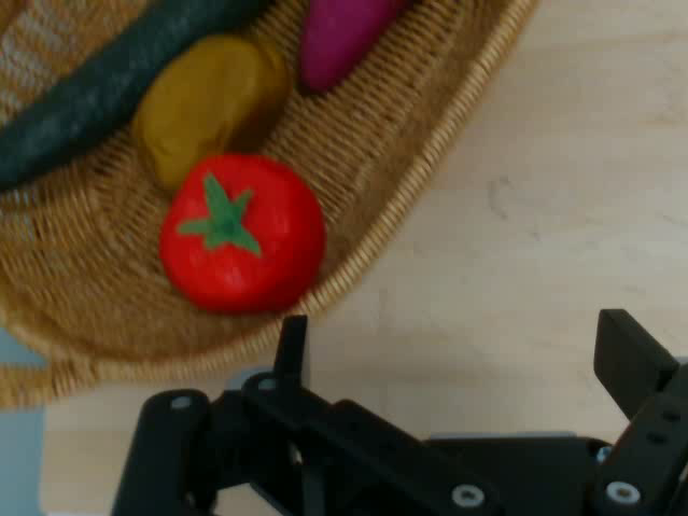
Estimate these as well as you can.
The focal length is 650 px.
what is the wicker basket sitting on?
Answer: the wicker basket is sitting on a light wooden surface.
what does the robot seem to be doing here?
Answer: the gripper seems to be working around a basket of toy-like vegetables, probably to pick one up or put one in.
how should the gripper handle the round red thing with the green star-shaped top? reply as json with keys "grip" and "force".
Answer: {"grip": "around the sides, with the fingers clear of the basket rim", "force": "gentle"}
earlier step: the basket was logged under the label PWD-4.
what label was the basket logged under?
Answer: the basket was logged under PWD-4.
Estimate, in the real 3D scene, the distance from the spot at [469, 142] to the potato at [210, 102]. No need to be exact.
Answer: 5 inches.
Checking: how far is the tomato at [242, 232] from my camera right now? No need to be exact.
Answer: 11 inches.
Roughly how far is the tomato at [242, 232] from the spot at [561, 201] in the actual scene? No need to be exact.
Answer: 6 inches.
